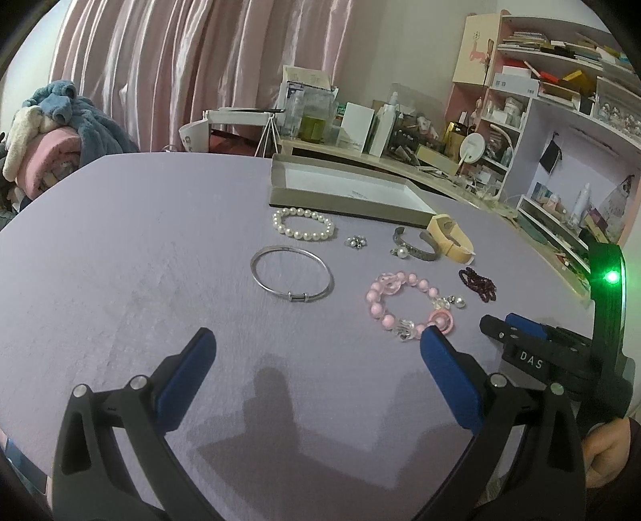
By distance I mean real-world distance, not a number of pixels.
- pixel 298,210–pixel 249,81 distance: 37.1 inches
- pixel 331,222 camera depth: 11.4 inches
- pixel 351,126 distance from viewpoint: 32.7 inches
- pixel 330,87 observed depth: 32.5 inches
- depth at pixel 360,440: 4.3 inches
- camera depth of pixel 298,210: 11.7 inches
